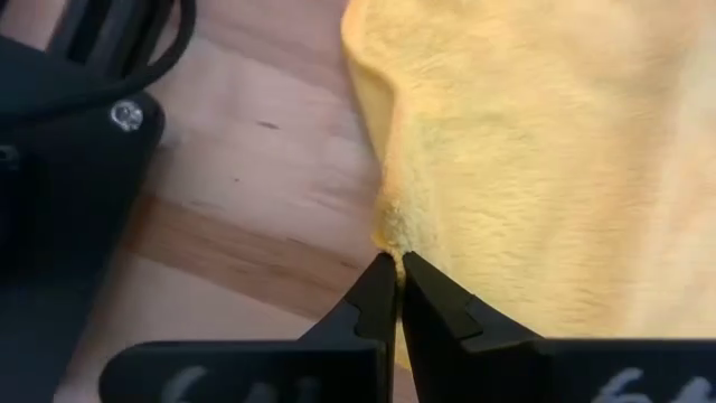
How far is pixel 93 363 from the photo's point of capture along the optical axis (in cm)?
13.8

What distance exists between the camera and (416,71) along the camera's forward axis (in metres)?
0.148

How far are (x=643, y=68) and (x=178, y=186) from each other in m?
0.203

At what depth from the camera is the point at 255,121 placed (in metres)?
0.146

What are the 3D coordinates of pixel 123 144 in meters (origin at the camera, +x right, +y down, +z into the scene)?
(-0.078, -0.020, 0.118)

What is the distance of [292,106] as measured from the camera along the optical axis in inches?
5.80

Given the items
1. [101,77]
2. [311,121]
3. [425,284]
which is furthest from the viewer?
[311,121]

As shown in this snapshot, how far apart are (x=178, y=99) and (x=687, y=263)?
0.742 feet

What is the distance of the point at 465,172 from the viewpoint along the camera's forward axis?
0.149m

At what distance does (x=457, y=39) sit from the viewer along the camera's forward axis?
149 mm

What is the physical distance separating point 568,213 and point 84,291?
0.186 metres

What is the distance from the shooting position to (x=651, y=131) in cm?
15.7

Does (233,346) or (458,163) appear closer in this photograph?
(233,346)

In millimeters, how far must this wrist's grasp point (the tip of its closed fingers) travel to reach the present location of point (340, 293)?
45

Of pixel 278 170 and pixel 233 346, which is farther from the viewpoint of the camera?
pixel 278 170

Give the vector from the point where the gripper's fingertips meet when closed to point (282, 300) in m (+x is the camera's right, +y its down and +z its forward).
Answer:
(-0.042, 0.019, 0.036)

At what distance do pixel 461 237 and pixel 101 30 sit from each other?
0.499 feet

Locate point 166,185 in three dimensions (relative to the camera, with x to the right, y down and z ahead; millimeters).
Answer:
(-77, -8, 142)

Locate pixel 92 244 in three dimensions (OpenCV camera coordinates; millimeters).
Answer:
(-89, 13, 118)

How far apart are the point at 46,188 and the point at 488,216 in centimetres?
15.7

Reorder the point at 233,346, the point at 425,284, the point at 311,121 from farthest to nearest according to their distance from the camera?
the point at 311,121
the point at 425,284
the point at 233,346

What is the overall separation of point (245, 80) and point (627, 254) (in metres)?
0.177

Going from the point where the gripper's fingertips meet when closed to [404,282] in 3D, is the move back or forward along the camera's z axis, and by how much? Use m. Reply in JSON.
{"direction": "back", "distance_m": 0.020}

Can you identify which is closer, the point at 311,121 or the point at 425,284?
the point at 425,284

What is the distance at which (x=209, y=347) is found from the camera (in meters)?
0.035

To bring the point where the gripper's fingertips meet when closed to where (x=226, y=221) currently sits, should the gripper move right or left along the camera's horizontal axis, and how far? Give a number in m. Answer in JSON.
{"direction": "left", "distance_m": 0.064}

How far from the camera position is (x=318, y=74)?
0.488 ft
